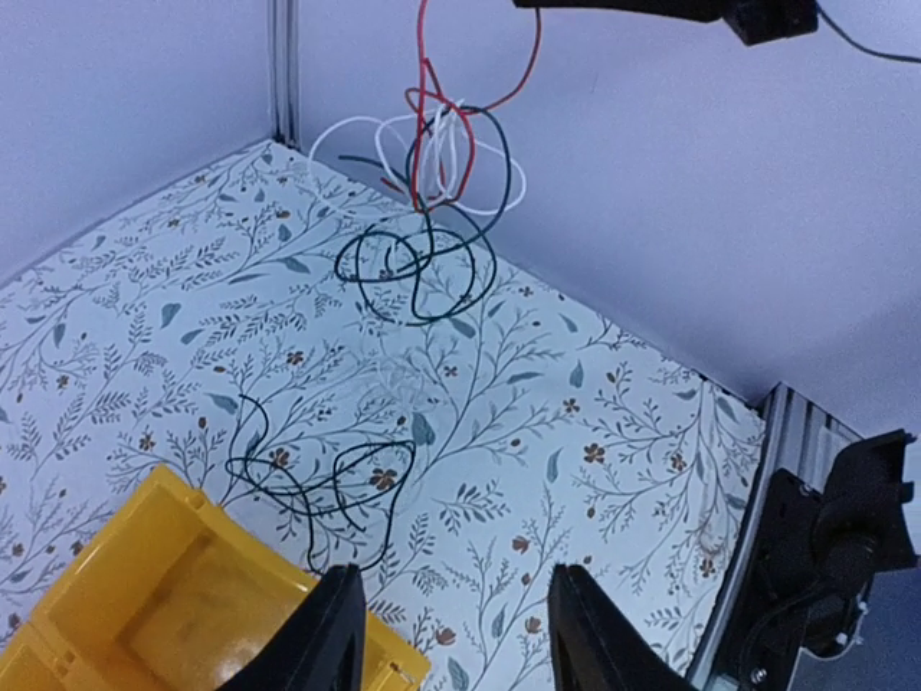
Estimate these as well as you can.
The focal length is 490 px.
Q: Estimate the straight-line distance from the gripper tips to the yellow plastic three-compartment bin at (x=174, y=596). A rough figure will do. Answer in a sentence.
A: The gap between the jaw tips and the yellow plastic three-compartment bin at (x=174, y=596) is about 10 inches.
